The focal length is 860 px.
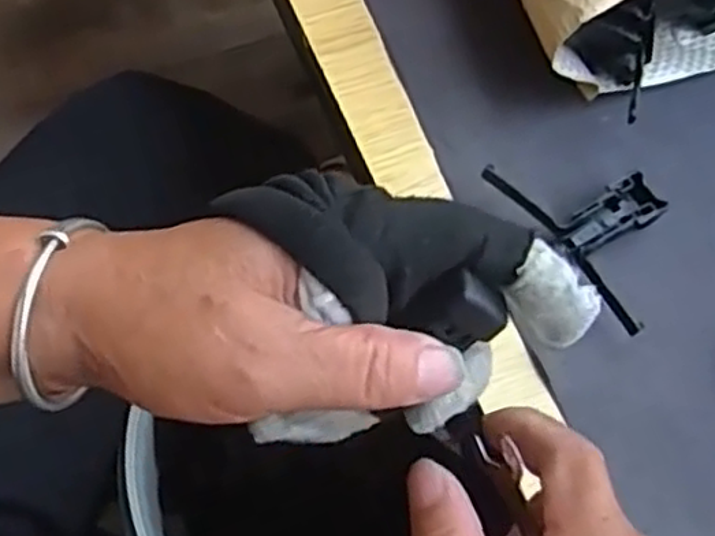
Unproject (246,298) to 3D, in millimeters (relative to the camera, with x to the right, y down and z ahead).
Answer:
(-28, 8, 220)

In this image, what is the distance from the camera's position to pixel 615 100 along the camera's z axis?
37.2 cm

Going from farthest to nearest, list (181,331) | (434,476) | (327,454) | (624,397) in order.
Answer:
(327,454) → (624,397) → (434,476) → (181,331)

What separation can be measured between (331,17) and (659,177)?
159 millimetres

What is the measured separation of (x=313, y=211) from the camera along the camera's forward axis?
222 millimetres

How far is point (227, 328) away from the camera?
0.714 feet

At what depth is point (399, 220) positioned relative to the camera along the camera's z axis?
237 millimetres

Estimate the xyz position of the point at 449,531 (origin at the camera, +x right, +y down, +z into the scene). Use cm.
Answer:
(2.6, 7.6, 24.8)

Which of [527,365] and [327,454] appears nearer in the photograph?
[527,365]

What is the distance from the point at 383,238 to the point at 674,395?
0.507ft

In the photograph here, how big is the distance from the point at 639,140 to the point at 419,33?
0.358ft

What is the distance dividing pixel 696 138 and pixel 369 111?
14.1 centimetres

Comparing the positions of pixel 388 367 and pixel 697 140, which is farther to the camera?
pixel 697 140

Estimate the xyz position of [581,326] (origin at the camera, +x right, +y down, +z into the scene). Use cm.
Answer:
(6.3, 1.6, 24.1)

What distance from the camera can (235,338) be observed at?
21.8cm

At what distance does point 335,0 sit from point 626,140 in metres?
0.143

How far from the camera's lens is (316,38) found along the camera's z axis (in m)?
0.380

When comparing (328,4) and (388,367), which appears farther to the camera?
(328,4)

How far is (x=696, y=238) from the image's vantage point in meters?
0.352

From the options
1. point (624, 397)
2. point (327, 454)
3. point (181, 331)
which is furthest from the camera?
point (327, 454)

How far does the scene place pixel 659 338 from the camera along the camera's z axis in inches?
13.04

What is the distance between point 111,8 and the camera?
33.94 inches
